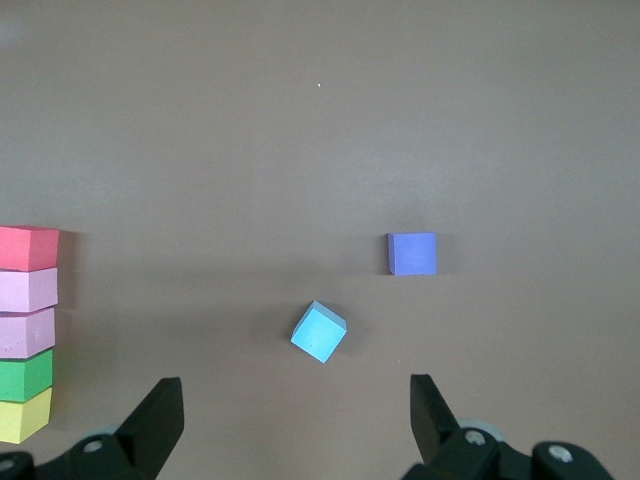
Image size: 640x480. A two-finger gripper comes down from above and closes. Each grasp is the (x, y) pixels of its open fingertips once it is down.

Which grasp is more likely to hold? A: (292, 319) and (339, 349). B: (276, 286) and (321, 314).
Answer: A

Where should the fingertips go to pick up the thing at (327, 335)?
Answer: [[297, 315], [341, 344]]

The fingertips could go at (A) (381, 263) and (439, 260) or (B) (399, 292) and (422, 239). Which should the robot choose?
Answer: A

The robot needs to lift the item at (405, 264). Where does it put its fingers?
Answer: [[413, 280], [414, 223]]

